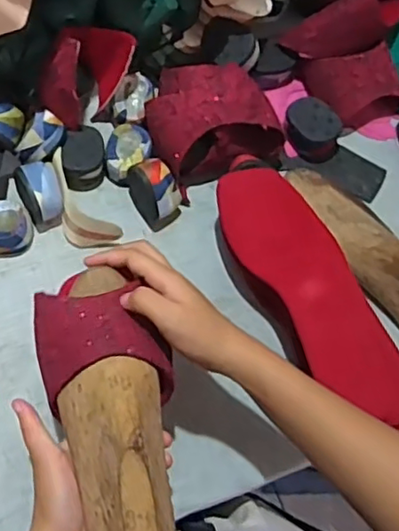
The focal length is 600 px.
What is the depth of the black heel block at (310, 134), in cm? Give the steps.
Endpoints: (314, 98), (314, 164)
Real size ≈ 7.4 cm
Size in the image = 164 − 98 = 66 px
Depth = focal length × real size ÷ size in the image = 600 × 7.4 ÷ 66 = 67.3 cm
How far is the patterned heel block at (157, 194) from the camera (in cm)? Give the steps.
Endpoints: (138, 163), (171, 222)
Real size ≈ 7.1 cm
Size in the image = √((171 − 138)² + (222 − 163)²) = 68 px
Depth = focal length × real size ÷ size in the image = 600 × 7.1 ÷ 68 = 62.6 cm
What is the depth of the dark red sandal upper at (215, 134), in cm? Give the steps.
Endpoints: (149, 135), (270, 104)
Real size ≈ 13.3 cm
Size in the image = √((270 − 149)² + (135 − 104)²) = 125 px
Depth = focal length × real size ÷ size in the image = 600 × 13.3 ÷ 125 = 63.8 cm
